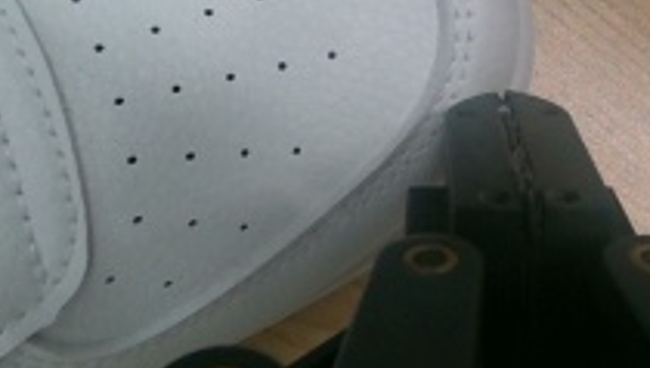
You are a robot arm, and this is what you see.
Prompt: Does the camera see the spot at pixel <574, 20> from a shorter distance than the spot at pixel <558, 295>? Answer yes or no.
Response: No

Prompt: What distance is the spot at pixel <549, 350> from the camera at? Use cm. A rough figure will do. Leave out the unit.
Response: 8

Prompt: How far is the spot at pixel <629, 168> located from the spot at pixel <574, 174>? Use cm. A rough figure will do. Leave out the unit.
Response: 8

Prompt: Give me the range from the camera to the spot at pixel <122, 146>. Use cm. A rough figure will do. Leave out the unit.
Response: 10

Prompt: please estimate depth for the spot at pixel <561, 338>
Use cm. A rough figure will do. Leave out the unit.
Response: 8

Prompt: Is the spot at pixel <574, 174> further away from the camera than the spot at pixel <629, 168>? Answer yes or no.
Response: No

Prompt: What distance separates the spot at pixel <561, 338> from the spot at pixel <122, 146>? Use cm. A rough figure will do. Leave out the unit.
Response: 6

